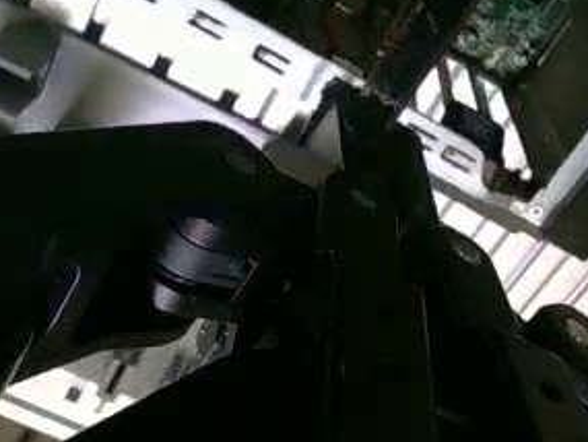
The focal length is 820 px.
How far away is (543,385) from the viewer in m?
0.089

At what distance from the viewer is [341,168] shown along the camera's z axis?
0.409 feet

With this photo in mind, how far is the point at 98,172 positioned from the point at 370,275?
0.034 meters

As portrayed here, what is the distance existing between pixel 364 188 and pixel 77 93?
35.4cm

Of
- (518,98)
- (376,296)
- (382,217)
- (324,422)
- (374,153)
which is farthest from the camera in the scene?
(518,98)

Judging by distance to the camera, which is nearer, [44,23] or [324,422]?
[324,422]

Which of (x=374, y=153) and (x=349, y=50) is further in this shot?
(x=349, y=50)

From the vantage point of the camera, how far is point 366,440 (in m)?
0.071

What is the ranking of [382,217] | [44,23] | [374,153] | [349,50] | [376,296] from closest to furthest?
[376,296] → [382,217] → [374,153] → [349,50] → [44,23]

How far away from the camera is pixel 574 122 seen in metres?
0.287

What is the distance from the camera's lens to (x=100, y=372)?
0.542 meters

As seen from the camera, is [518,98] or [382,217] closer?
[382,217]

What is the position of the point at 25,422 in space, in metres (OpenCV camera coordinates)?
(-0.184, 0.138, 0.580)

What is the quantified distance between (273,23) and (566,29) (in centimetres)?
19.5

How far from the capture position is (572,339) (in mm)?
107

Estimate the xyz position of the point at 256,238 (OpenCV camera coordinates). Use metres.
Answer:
(-0.005, 0.002, 0.104)

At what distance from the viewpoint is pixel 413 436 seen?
0.074 metres

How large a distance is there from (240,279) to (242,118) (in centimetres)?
34.7

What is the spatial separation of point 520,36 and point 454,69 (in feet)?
0.125

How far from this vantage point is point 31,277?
0.256 feet

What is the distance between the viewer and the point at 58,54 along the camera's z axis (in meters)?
0.435

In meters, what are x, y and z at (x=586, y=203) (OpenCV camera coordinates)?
(0.099, -0.006, 0.270)

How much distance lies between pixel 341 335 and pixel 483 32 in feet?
1.135
